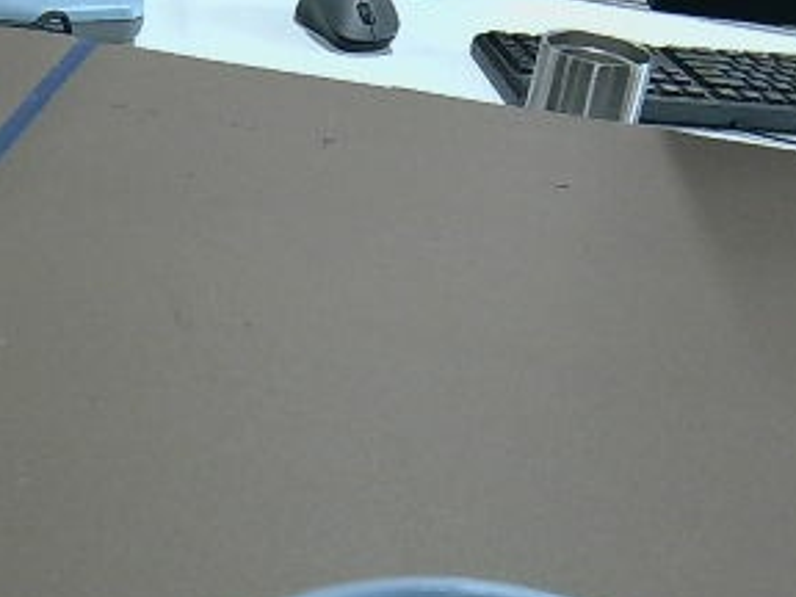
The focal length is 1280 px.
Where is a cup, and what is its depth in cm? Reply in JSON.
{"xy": [592, 76], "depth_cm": 62.9}
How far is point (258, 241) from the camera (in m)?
0.458
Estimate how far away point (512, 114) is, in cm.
60.0
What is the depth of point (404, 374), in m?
0.394
